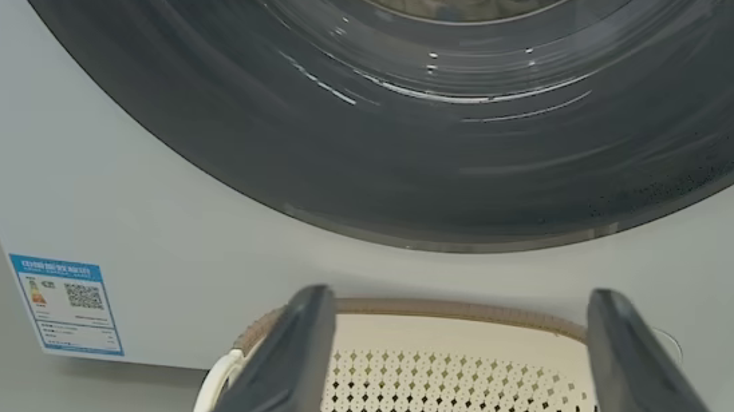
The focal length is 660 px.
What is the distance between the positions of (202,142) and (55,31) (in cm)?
9.0

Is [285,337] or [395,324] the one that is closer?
[285,337]

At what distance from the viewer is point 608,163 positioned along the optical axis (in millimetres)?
358

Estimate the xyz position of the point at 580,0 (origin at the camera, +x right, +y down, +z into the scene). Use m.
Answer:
(0.125, -0.121, 0.370)

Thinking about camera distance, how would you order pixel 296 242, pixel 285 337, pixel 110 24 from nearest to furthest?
pixel 285 337, pixel 110 24, pixel 296 242

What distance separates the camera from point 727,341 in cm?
48.3

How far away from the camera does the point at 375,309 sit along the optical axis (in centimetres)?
48.3

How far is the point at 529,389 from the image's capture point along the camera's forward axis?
506mm

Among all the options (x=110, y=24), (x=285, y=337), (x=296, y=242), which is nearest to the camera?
(x=285, y=337)

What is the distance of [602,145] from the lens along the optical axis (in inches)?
14.04

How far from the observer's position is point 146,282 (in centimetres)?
50.6

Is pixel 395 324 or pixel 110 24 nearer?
pixel 110 24

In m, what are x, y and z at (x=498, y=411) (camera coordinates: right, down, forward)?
(0.108, 0.169, 0.525)

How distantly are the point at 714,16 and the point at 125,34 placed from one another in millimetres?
309

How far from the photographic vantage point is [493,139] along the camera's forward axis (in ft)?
1.214

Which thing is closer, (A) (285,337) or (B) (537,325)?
(A) (285,337)

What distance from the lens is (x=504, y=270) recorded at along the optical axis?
46.3cm

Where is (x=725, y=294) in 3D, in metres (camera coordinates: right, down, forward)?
(0.266, 0.067, 0.453)

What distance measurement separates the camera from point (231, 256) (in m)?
0.481

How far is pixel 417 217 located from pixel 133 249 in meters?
0.216

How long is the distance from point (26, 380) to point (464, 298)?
15.06 inches

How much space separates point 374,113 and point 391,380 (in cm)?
24.1

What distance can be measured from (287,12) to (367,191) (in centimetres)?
11.1
